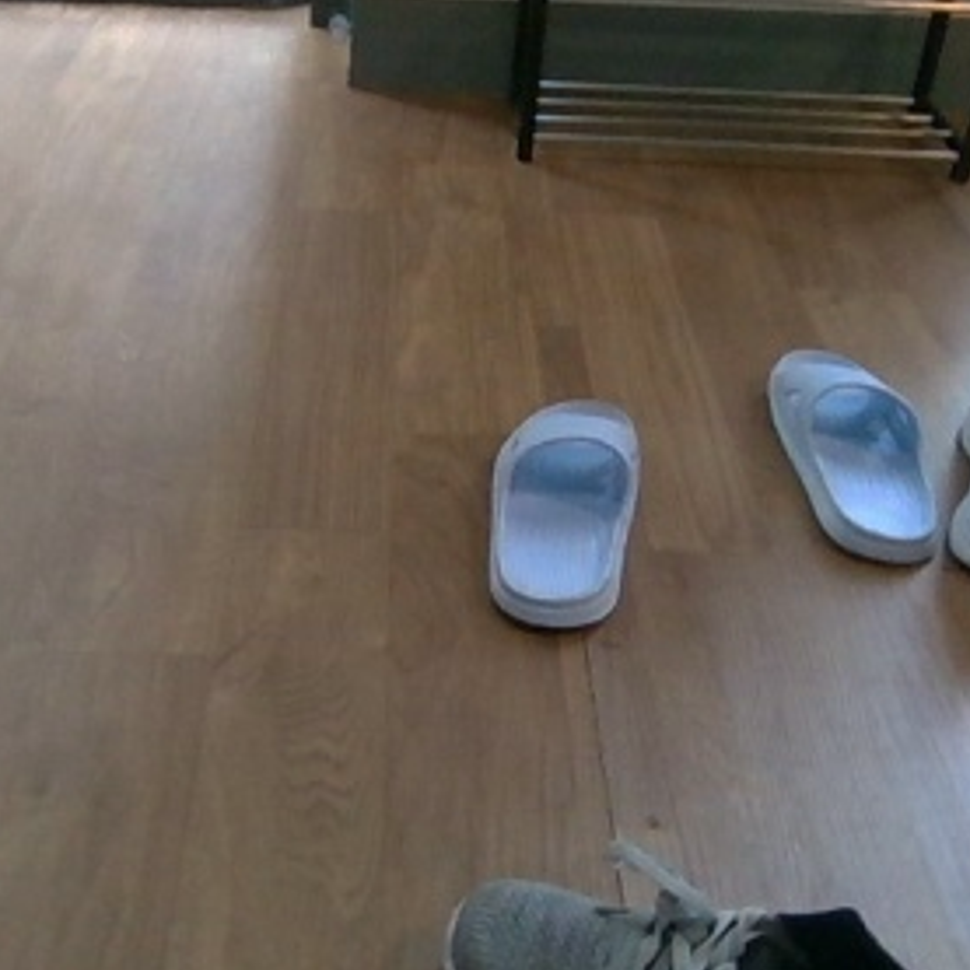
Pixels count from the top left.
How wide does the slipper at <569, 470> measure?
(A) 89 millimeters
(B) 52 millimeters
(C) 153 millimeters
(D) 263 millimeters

A

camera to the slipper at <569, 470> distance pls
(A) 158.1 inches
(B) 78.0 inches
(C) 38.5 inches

C

